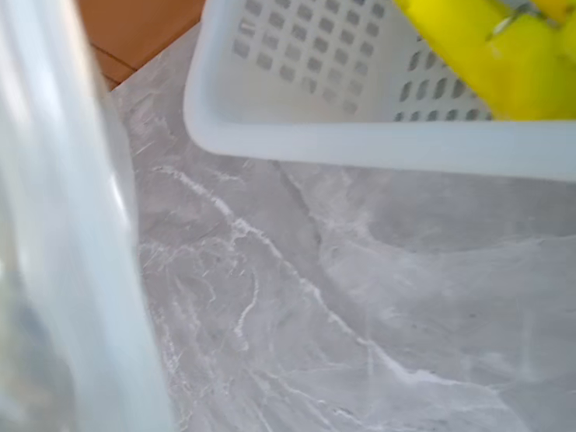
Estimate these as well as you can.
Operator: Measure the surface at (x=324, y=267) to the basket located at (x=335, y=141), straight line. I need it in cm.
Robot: Roughly 13.4 cm
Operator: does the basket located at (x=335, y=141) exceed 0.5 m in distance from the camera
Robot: No
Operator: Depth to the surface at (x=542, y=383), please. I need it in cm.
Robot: Roughly 22.7 cm
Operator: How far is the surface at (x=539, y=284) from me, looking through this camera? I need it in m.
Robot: Roughly 0.238 m
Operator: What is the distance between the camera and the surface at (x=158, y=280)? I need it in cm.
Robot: Roughly 41.4 cm
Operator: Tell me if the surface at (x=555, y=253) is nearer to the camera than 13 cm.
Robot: No
